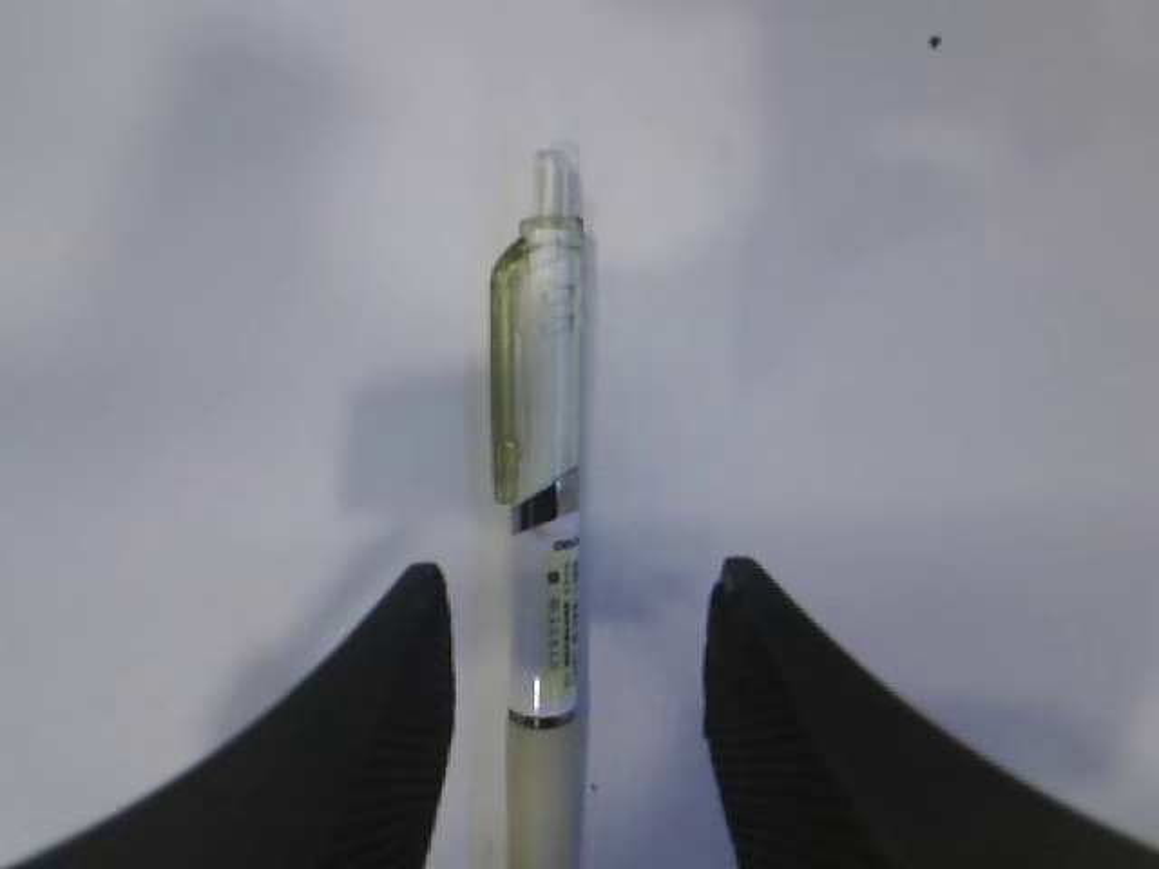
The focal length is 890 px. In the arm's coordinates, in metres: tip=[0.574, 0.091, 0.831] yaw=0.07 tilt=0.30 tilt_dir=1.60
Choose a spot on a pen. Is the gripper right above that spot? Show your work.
Pen: pixel (549, 527)
Going straight down, the gripper lands at: (568, 530)
Offset right in the picture ≈ -0.003 m
Offset up in the picture ≈ 0.000 m
Picture right, in the arm's axes = (cos(yaw), sin(yaw)) = (cos(0.07), sin(0.07)) = (0.998, 0.070)
Picture up, in the arm's axes = (-sin(yaw), cos(yaw)) = (-0.070, 0.998)
Move = offset right · picture right + offset up · picture up = -0.003 · (0.998, 0.070) + 0.000 · (-0.070, 0.998) = (-0.003, 0.000) m
Goal = tip + move = (0.574, 0.091) + (-0.003, 0.000) = (0.571, 0.091) m
Length of the move = √((-0.003)² + 0.000²) = 0.003 m
Lined up (within 0.02 m)? 0.003 < 0.02, so yes
